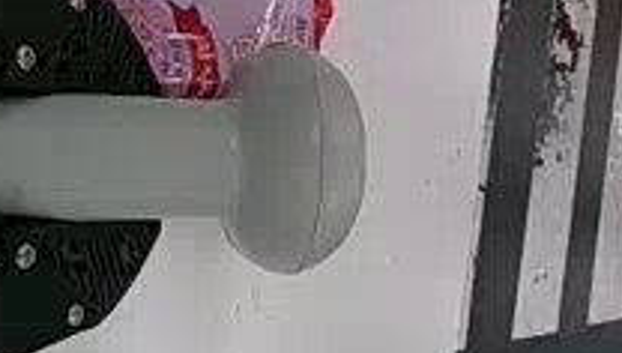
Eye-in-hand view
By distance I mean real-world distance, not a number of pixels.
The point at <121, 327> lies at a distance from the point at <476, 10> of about 334 mm.
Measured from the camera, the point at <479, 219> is 2006 mm away.
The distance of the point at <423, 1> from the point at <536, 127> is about 1957 mm.
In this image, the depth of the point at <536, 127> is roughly 2241 mm.
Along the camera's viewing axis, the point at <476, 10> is 473 mm out.
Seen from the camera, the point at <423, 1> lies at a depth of 424 mm.
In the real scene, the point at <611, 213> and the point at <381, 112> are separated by 2819 mm, point to point.
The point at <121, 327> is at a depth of 289 mm.
